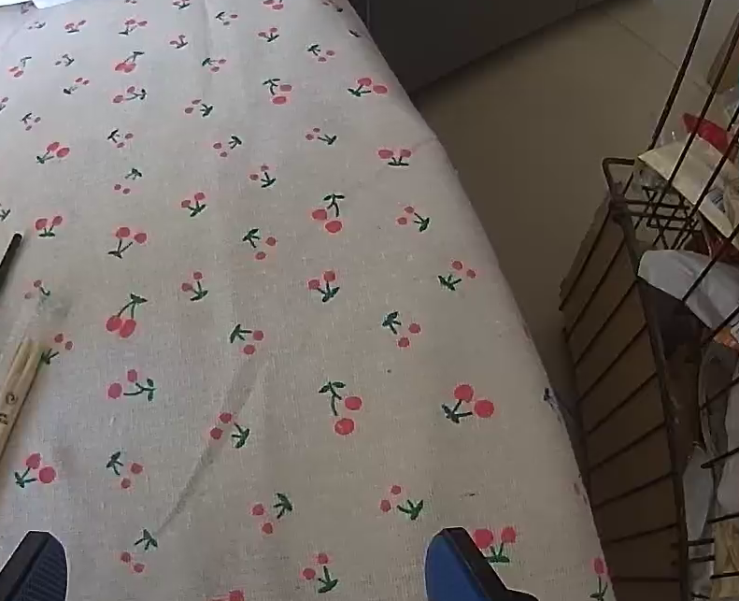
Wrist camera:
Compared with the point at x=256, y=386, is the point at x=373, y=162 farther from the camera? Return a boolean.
true
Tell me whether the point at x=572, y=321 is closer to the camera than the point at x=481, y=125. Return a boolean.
true
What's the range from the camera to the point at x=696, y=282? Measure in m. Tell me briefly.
Looks like 0.279 meters.
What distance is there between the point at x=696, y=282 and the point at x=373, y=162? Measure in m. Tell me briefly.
0.187 meters or so.
